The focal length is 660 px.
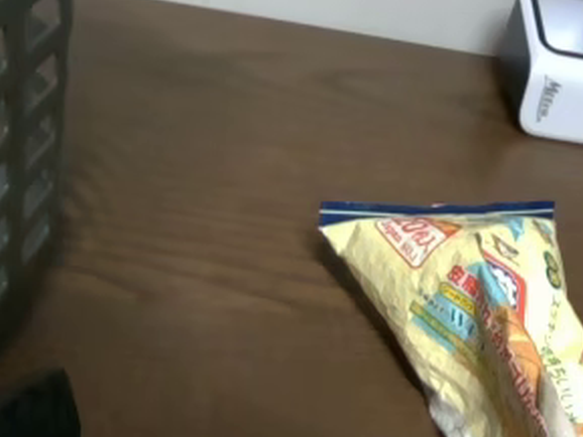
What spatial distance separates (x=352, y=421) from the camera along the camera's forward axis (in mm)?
284

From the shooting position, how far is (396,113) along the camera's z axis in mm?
493

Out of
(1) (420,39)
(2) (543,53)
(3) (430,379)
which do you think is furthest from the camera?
(1) (420,39)

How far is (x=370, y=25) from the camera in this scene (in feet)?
1.954

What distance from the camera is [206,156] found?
0.420 m

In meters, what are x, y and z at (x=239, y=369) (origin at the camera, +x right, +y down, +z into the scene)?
(-0.022, 0.066, 0.300)

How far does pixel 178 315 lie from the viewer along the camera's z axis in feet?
1.050

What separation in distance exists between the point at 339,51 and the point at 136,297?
12.65 inches

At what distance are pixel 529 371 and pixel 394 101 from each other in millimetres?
312

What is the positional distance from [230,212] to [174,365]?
0.354ft

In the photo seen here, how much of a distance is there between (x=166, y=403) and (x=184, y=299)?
0.058m

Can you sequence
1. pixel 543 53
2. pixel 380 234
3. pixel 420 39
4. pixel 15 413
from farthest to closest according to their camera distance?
pixel 420 39
pixel 543 53
pixel 380 234
pixel 15 413

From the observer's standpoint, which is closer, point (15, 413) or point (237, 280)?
point (15, 413)

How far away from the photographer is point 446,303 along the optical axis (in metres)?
0.283

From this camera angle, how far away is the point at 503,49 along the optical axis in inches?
22.65

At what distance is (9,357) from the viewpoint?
293 mm

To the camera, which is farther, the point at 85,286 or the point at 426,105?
the point at 426,105

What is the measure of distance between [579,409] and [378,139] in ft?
0.806

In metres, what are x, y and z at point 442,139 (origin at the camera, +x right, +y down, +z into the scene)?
(0.112, -0.058, 0.473)

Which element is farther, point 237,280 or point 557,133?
point 557,133

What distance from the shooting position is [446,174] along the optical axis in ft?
1.445

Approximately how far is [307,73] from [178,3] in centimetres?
15.2

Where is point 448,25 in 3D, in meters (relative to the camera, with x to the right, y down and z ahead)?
(0.147, -0.181, 0.590)
